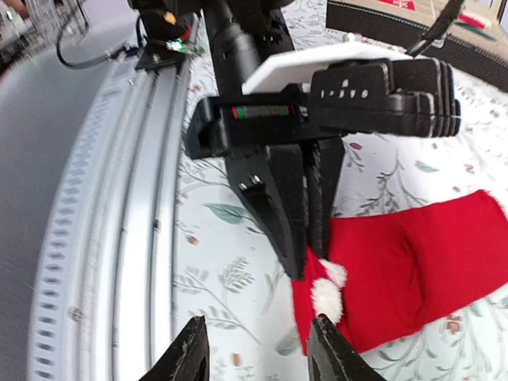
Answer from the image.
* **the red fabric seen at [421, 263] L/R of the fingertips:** Right
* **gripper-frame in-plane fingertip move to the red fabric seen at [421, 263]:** Right by 11.0 cm, down by 2.4 cm
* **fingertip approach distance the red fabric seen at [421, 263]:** 5.5 cm
